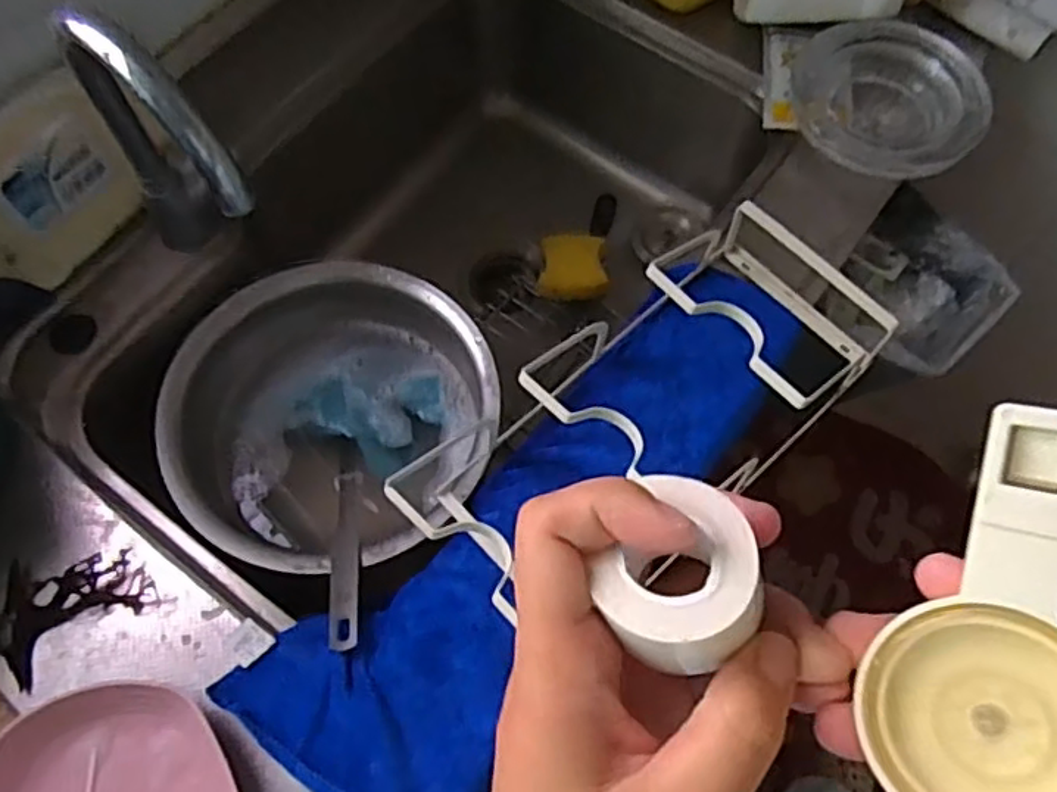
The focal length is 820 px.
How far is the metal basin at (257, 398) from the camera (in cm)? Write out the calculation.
Opposite edges: (154, 417), (500, 417)
Real span ≈ 32.9 cm
Span in pixels = 500 - 154 = 346 px
Depth = focal length × real span / span in pixels = 820 × 32.9 / 346 = 78.0 cm
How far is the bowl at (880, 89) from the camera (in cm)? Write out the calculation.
Opposite edges: (791, 97), (992, 97)
Real span ≈ 20.1 cm
Span in pixels = 992 - 791 = 201 px
Depth = focal length × real span / span in pixels = 820 × 20.1 / 201 = 82.0 cm
